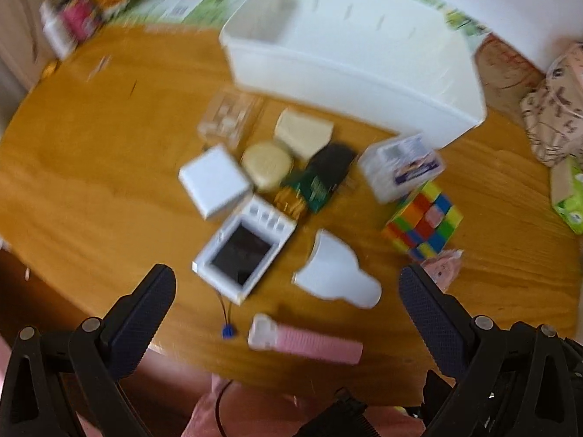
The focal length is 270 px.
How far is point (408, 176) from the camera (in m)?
0.252
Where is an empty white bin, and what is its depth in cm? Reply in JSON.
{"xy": [353, 41], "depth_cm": 36.4}
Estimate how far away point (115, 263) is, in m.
0.234
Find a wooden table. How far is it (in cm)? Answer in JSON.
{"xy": [86, 168], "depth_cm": 26.8}
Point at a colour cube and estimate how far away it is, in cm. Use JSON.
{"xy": [423, 220], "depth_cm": 21.5}
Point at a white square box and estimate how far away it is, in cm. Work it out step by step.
Pixel: (213, 179)
Opposite edges: (190, 198), (239, 166)
Apparent size = sqrt((239 - 190)**2 + (198 - 166)**2) = 59 px
Actual size ~ 5.5 cm
Distance = focal length * actual size / apparent size = 270 * 5.5 / 59 = 25.2 cm
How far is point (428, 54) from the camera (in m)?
0.373
